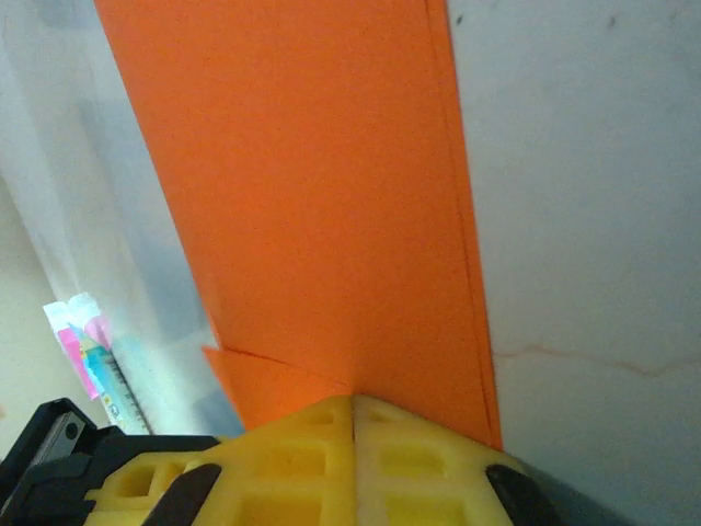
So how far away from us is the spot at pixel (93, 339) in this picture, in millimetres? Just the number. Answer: 376
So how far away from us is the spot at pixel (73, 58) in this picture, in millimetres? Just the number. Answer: 160
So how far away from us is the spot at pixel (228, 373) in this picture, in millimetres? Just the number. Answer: 146
